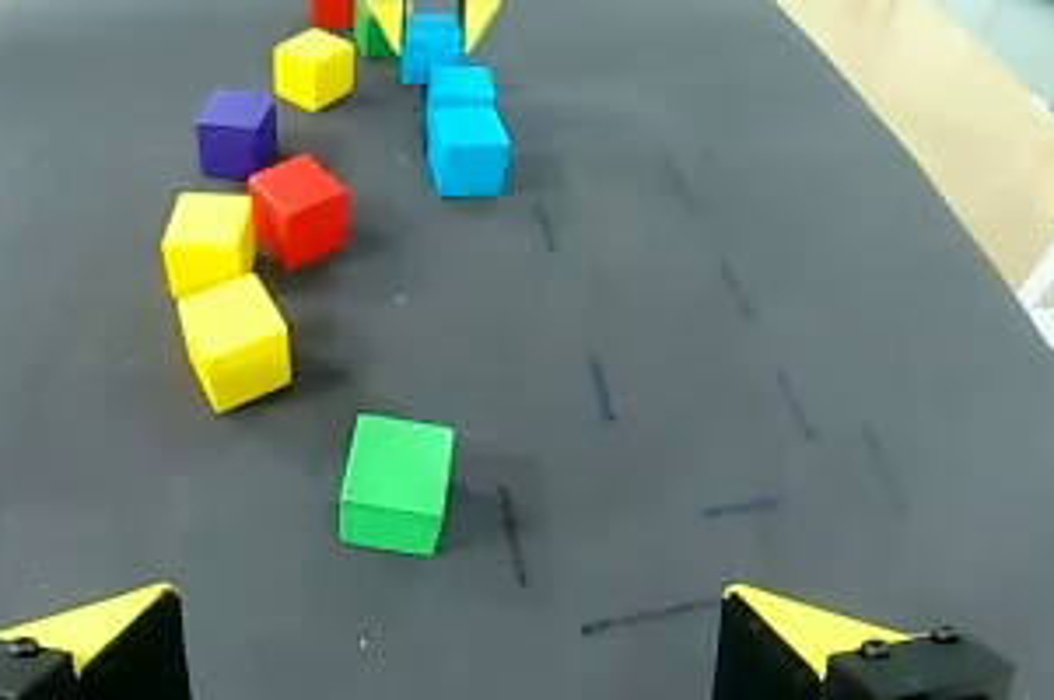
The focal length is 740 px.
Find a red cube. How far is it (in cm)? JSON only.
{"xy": [302, 208], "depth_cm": 27.7}
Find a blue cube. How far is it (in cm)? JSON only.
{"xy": [467, 134], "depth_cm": 32.3}
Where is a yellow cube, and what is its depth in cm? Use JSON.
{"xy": [232, 327], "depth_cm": 23.4}
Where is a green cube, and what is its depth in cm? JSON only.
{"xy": [397, 460], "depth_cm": 21.1}
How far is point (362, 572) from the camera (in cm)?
21.9
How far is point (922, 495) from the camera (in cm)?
26.4
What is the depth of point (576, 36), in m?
0.470
